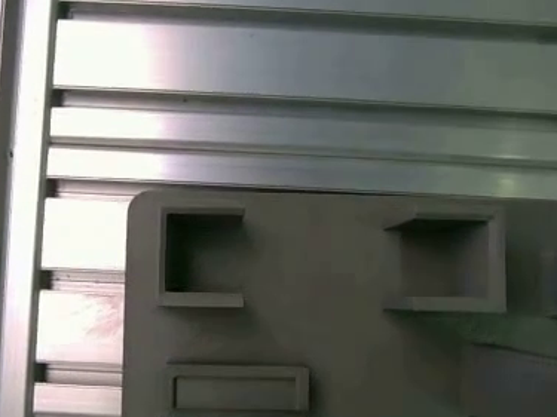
(1) Work out whether the spot at pixel [235, 67] or the shallow rectangular pocket located at [239, 389] is the more distant one.
1: the shallow rectangular pocket located at [239, 389]
2: the spot at pixel [235, 67]
Solution: 2
(2) In terms of distance to the camera, which is greater: the spot at pixel [64, 261] or the spot at pixel [159, 233]?
1: the spot at pixel [159, 233]
2: the spot at pixel [64, 261]
Solution: 2
(3) If I'm looking through this camera, how far away is the spot at pixel [514, 367]?
1: 104 mm
2: 214 mm
3: 439 mm
4: 901 mm
Solution: 2
(4) The spot at pixel [272, 113] is how far from the camera?
1: 265 mm
2: 574 mm
Solution: 1
(5) The spot at pixel [266, 399] is how far from the camera?
1: 32 mm
2: 228 mm
3: 118 mm
4: 61 mm
Solution: 2
(6) Say how far the spot at pixel [235, 67] is from the spot at pixel [159, 233].
1: 53 mm
2: 30 mm
3: 95 mm
Solution: 3
(7) From the camera, how far is the spot at pixel [532, 407]?
1: 93 mm
2: 201 mm
3: 63 mm
4: 137 mm
Solution: 2
